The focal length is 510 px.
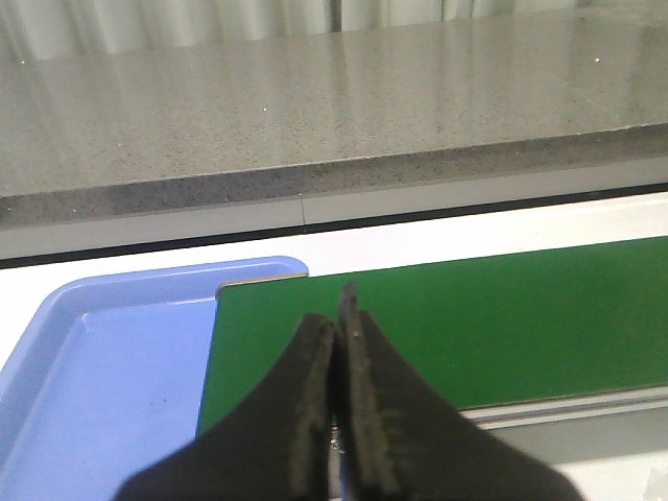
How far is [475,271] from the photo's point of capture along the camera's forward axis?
0.427 meters

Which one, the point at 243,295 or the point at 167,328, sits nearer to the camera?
the point at 243,295

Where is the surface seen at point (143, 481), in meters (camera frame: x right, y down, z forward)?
(-0.020, 0.026, 0.053)

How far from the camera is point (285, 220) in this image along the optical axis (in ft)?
1.992

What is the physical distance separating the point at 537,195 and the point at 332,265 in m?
0.264

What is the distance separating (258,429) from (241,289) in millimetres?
369

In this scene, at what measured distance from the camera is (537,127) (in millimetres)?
590

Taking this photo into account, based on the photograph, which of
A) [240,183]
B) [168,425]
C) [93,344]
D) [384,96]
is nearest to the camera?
[168,425]

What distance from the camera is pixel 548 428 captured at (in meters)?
0.341

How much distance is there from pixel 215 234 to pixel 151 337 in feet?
0.517

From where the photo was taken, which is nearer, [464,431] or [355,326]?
[464,431]

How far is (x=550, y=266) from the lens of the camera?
425mm

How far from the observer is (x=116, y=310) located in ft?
1.701

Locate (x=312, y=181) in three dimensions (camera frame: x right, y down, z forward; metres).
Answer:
(-0.025, -0.055, 0.577)

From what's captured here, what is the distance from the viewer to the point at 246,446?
0.062 m

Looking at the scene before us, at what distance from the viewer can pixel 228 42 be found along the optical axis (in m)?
1.027

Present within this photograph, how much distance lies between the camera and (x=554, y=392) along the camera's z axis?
32.6 centimetres

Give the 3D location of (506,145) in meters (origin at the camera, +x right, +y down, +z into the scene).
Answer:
(0.190, -0.093, 0.572)

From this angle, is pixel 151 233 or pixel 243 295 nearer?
pixel 243 295

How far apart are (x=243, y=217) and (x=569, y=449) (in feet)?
1.297

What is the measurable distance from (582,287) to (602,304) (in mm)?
21

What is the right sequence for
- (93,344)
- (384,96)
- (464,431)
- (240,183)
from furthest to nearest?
1. (384,96)
2. (240,183)
3. (93,344)
4. (464,431)

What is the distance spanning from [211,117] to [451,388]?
1.659 feet
